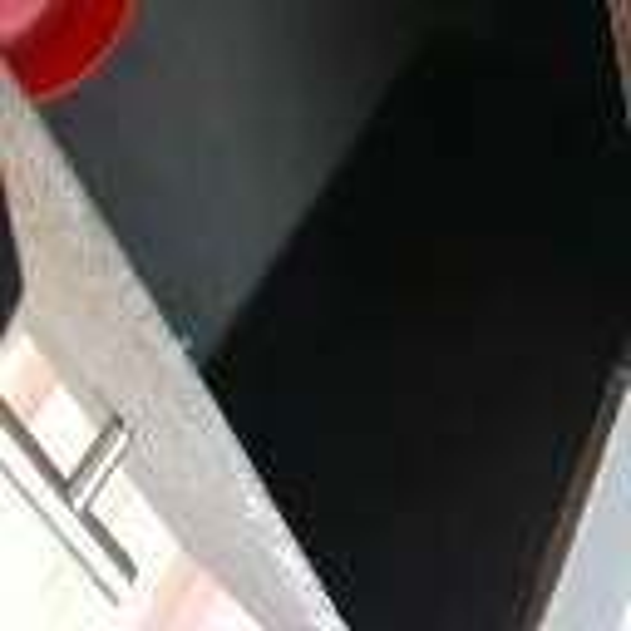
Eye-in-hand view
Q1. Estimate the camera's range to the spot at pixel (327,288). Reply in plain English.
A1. About 377 millimeters from the camera.

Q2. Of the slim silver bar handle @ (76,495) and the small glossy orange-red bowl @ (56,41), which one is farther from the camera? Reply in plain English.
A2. The small glossy orange-red bowl is farther.

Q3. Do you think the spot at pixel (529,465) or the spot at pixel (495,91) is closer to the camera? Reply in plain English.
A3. The spot at pixel (529,465) is nearer.

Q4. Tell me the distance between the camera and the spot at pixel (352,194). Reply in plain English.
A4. About 390 millimeters.

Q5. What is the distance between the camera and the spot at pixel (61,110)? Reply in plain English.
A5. Close to 284 millimeters.

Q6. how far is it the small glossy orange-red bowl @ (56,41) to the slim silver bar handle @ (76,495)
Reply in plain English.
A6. 148 millimeters

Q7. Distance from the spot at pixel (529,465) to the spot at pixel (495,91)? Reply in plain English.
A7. Best guess: 208 millimeters.

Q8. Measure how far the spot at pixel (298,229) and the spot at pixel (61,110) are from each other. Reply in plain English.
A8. Approximately 143 millimeters.

